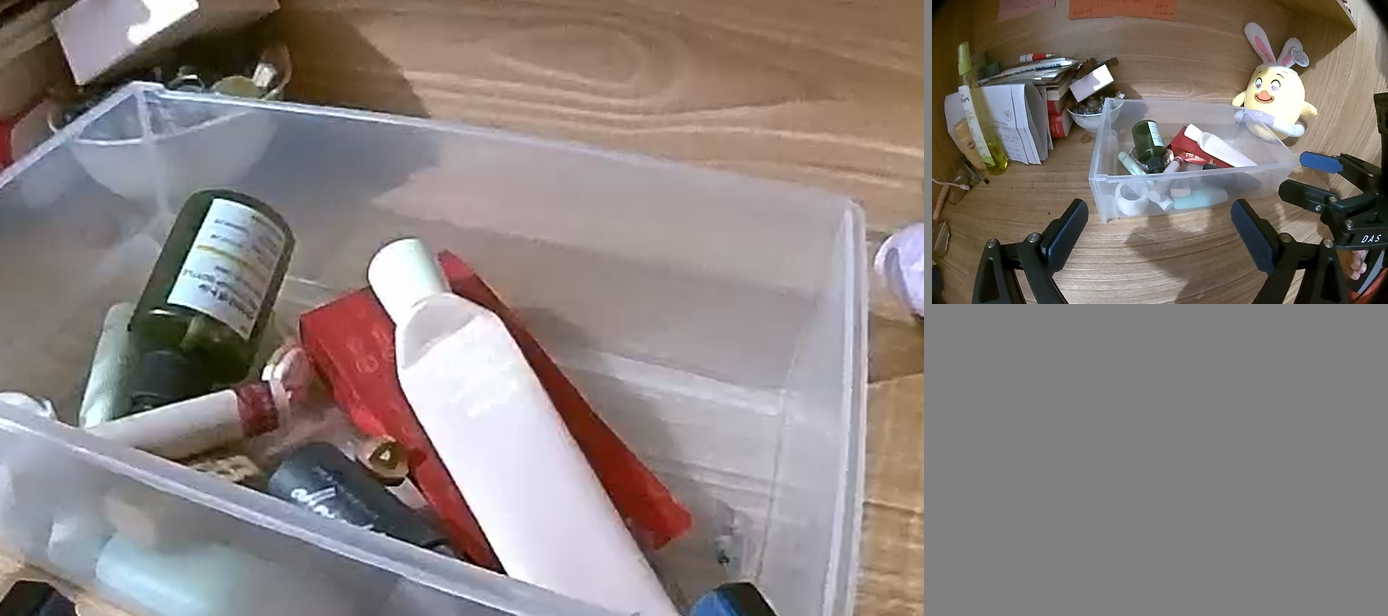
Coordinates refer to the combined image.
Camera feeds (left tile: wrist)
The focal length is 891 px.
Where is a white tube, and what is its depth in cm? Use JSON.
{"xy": [509, 438], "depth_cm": 21.5}
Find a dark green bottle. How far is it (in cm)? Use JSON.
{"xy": [210, 286], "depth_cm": 26.2}
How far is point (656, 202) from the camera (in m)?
0.253
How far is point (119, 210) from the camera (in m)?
0.317
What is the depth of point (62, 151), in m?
0.283
